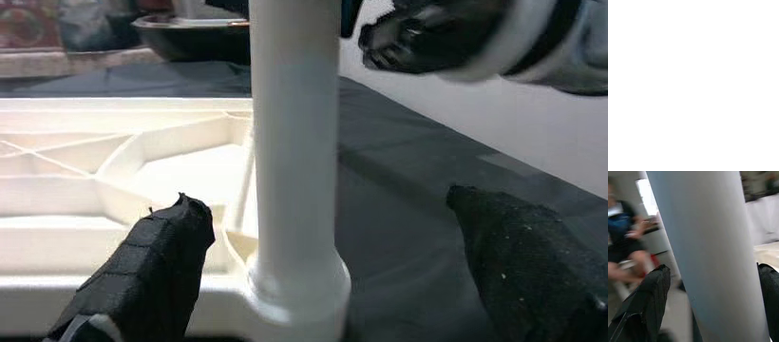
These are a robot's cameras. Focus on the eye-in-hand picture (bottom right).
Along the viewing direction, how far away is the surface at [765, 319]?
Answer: roughly 70 mm
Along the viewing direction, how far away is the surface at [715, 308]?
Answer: roughly 65 mm
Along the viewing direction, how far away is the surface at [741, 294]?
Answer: roughly 62 mm
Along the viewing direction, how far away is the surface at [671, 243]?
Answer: roughly 67 mm
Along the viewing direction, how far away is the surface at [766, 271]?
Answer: roughly 81 mm
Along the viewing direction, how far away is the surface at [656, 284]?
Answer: roughly 77 mm
